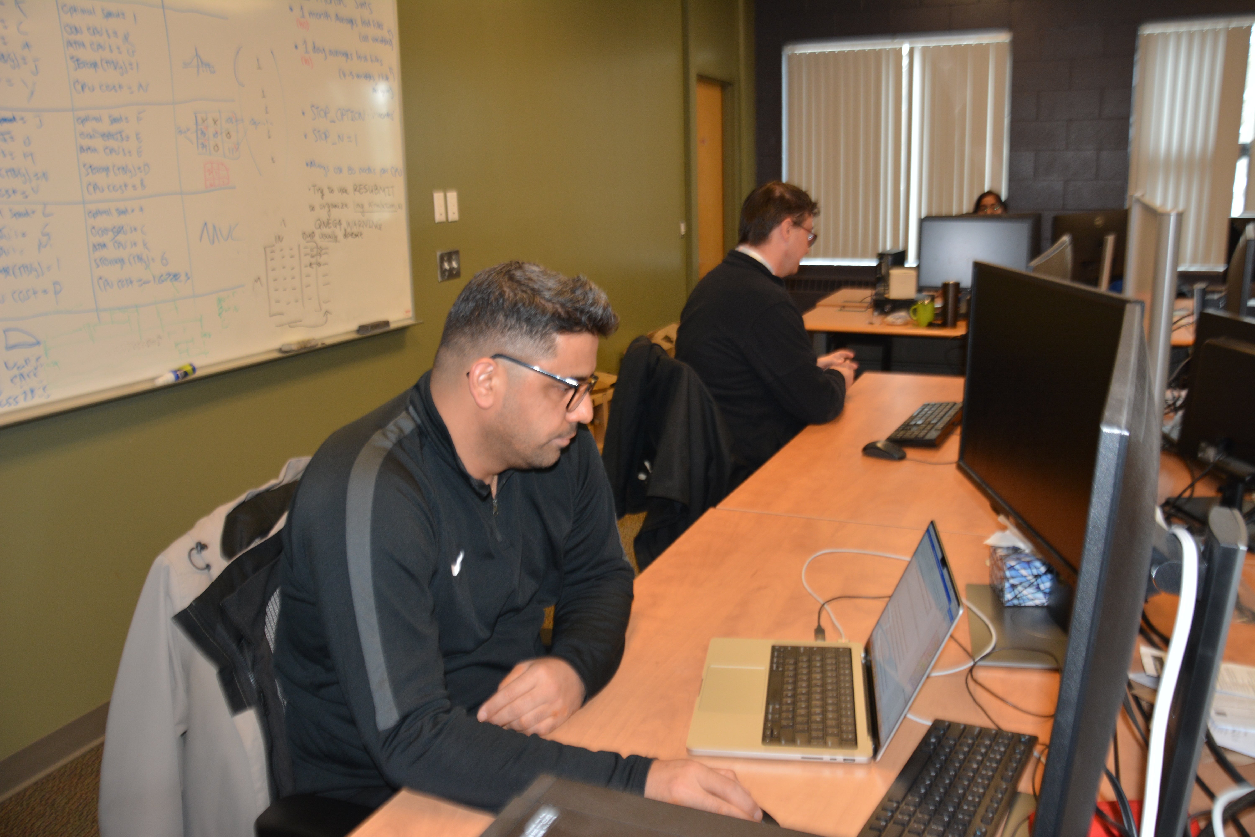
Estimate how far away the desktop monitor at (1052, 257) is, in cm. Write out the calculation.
Edges: (1066, 233), (1066, 280)
Physical size across the view ≈ 12.8 cm
Apparent size = 280 - 233 = 47 px
Focal length ≈ 930 px
Distance = focal length * physical size / apparent size = 930 * 12.8 / 47 = 253.3 cm
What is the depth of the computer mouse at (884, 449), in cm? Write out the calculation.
Edges: (863, 448), (906, 455)
Physical size across the view ≈ 10.9 cm
Apparent size = sqrt((906 - 863)^2 + (455 - 448)^2) = 44 px
Distance = focal length * physical size / apparent size = 930 * 10.9 / 44 = 230.4 cm
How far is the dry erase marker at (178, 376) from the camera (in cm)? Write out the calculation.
Edges: (154, 384), (195, 367)
Physical size across the view ≈ 11.7 cm
Apparent size = sqrt((195 - 154)^2 + (384 - 367)^2) = 44 px
Distance = focal length * physical size / apparent size = 930 * 11.7 / 44 = 247.3 cm
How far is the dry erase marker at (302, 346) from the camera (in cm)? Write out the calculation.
Edges: (278, 350), (324, 341)
Physical size across the view ≈ 14.5 cm
Apparent size = sqrt((324 - 278)^2 + (350 - 341)^2) = 47 px
Distance = focal length * physical size / apparent size = 930 * 14.5 / 47 = 286.9 cm
